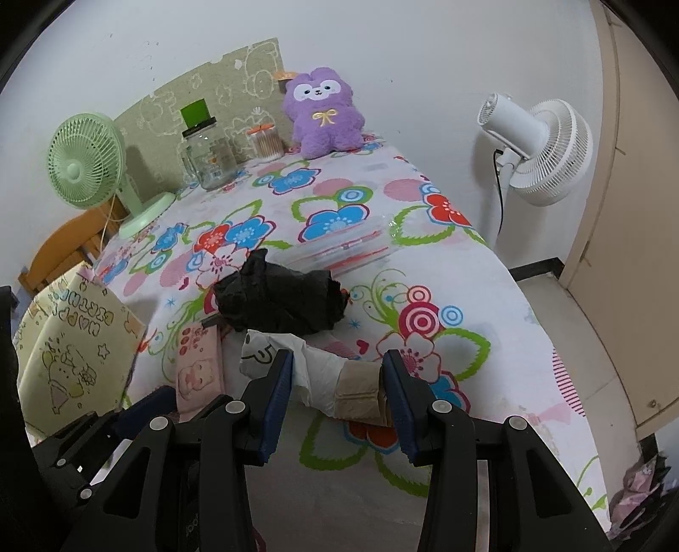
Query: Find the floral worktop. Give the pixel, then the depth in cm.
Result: (488, 297), 16.4 cm
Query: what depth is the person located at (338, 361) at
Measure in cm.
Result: person not visible
